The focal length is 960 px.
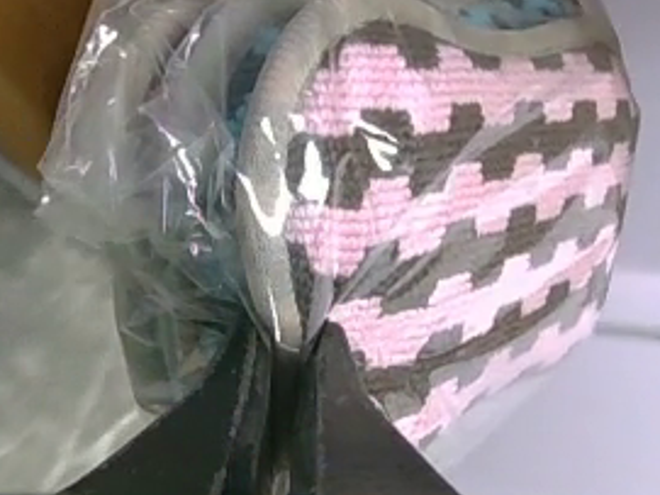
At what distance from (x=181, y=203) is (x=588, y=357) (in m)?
0.714

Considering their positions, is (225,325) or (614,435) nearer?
(225,325)

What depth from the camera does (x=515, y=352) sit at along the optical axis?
0.578ft

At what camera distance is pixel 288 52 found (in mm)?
137

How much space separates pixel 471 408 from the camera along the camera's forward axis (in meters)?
0.171

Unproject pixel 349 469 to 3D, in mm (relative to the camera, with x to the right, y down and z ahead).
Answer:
(2, 20, 87)

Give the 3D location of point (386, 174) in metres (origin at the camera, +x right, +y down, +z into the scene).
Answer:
(0.008, -0.011, 0.144)

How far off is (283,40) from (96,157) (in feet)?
0.114

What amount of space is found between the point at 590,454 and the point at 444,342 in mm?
658

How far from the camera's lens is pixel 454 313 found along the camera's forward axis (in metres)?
0.162

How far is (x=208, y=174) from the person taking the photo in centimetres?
13.9

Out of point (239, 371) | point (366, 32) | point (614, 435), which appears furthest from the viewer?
point (614, 435)

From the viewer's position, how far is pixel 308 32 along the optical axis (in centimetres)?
13.8

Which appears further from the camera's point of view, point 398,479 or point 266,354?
point 266,354

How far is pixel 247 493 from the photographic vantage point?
0.270ft

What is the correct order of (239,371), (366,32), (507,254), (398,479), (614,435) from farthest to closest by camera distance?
1. (614,435)
2. (507,254)
3. (366,32)
4. (239,371)
5. (398,479)

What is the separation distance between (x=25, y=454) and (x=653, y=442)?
544 millimetres

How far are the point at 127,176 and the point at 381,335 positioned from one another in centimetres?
4.6

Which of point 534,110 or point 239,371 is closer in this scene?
point 239,371

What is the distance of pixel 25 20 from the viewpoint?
33.7 centimetres

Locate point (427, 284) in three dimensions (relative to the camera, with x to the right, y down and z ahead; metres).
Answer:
(0.016, 0.006, 0.155)

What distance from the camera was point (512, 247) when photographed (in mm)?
169
